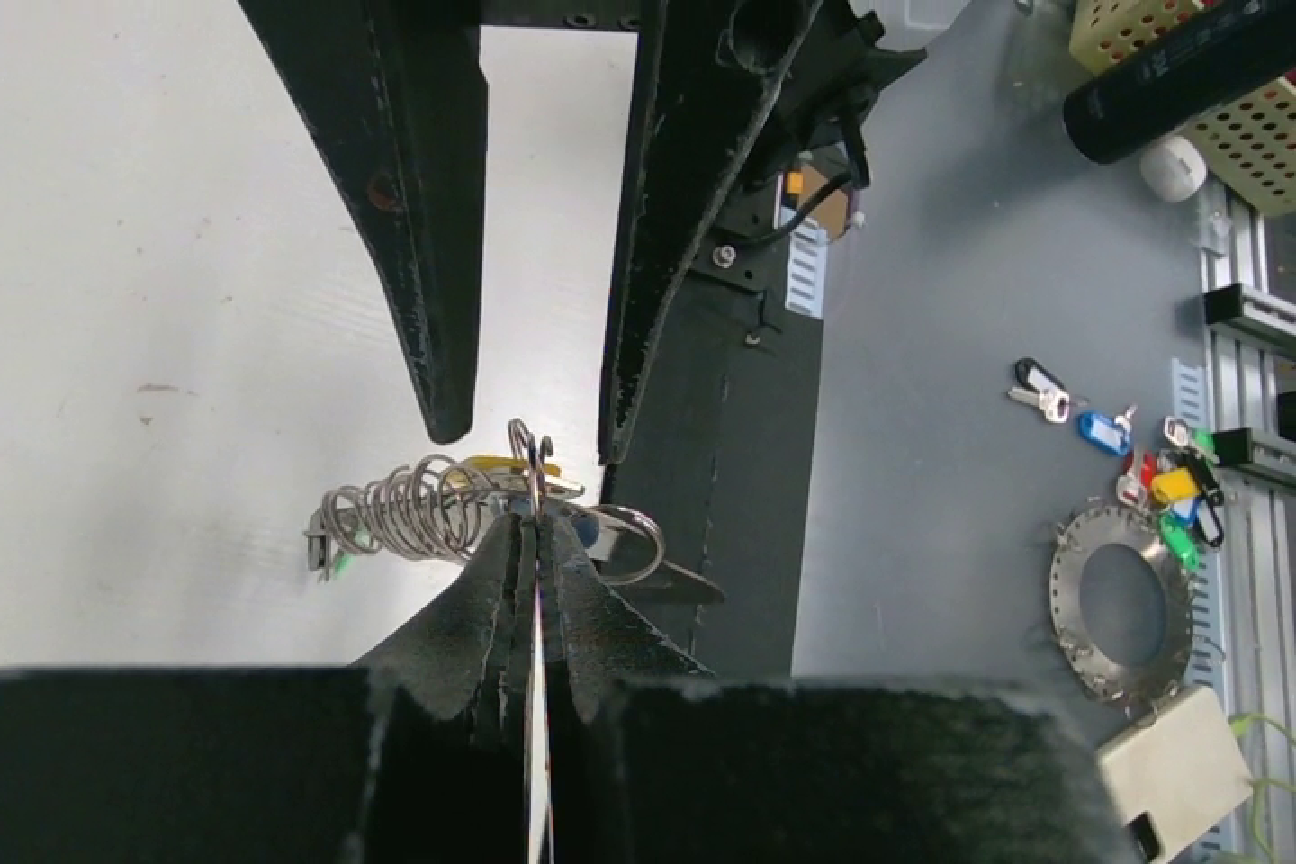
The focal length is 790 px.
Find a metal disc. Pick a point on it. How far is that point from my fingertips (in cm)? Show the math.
Where the fingertips would meet: pixel (538, 534), depth: about 14.9 cm
Metal disc: pixel (1106, 526), depth: about 55.7 cm
Ahead = object depth - fingertip depth = 55.7 - 14.9 = 40.8 cm
Right of the fingertips: about 40.4 cm
Down from the fingertips: about 4.6 cm
Straight-line distance = sqrt(ahead^2 + right^2 + down^2) = sqrt(40.8^2 + 40.4^2 + 4.6^2) = 57.6 cm
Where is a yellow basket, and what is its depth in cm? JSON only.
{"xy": [1244, 135], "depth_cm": 64.5}
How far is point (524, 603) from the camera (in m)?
0.099
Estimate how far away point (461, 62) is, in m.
0.125
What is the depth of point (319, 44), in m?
0.097
